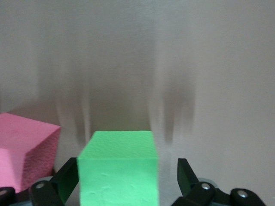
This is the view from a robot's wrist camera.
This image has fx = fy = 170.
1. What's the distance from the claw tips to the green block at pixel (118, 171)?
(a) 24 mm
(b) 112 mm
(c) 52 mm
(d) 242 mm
c
